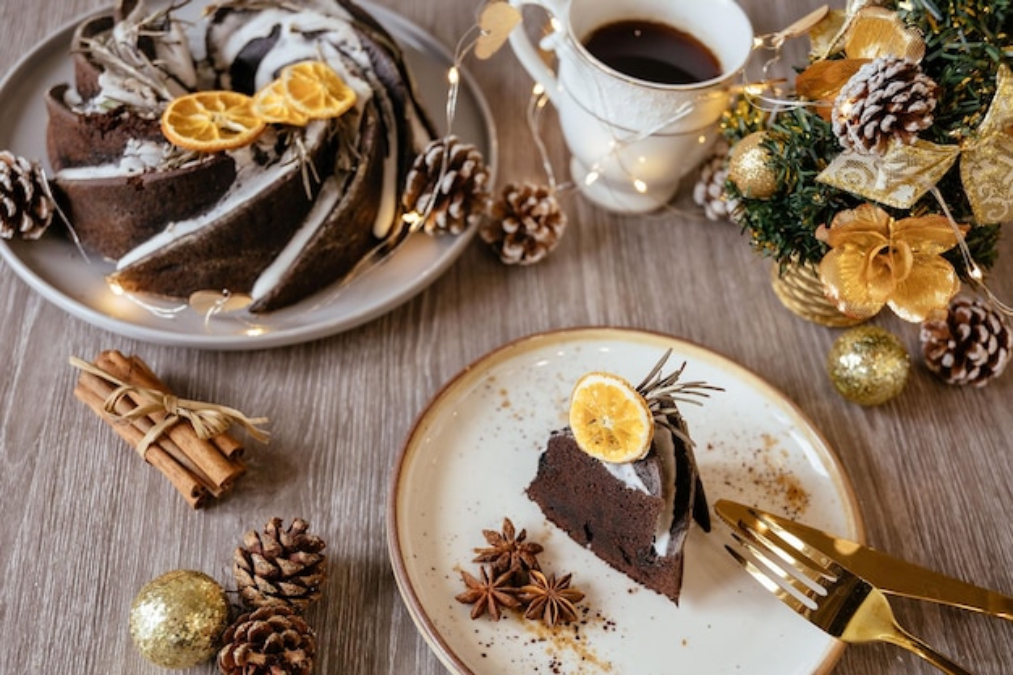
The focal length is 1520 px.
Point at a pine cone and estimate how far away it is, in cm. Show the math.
Position in the image: (447, 186)
Opposite edges: (440, 233), (453, 136)
Size in pixels = √((453 - 440)² + (233 - 136)²) = 98 px
Real size ≈ 5.2 cm
Depth = focal length · real size / size in pixels = 1520 · 5.2 / 98 = 80.7 cm
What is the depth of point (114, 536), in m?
0.718
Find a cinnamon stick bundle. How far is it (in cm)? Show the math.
Position in the image: (162, 433)
Opposite edges: (72, 360), (233, 481)
Size in pixels = √((233 - 72)² + (481 - 360)²) = 201 px
Real size ≈ 9.7 cm
Depth = focal length · real size / size in pixels = 1520 · 9.7 / 201 = 73.4 cm
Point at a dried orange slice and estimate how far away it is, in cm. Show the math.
Position in the image: (211, 122)
Opposite edges: (162, 122), (264, 122)
Size in pixels = 264 - 162 = 102 px
Real size ≈ 5.1 cm
Depth = focal length · real size / size in pixels = 1520 · 5.1 / 102 = 76.0 cm
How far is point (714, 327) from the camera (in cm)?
82.2
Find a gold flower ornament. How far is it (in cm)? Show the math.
Position in the image: (889, 263)
Opposite edges: (826, 254), (958, 277)
Size in pixels = √((958 - 826)² + (277 - 254)²) = 134 px
Real size ≈ 6.2 cm
Depth = focal length · real size / size in pixels = 1520 · 6.2 / 134 = 70.3 cm
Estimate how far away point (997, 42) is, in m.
0.673
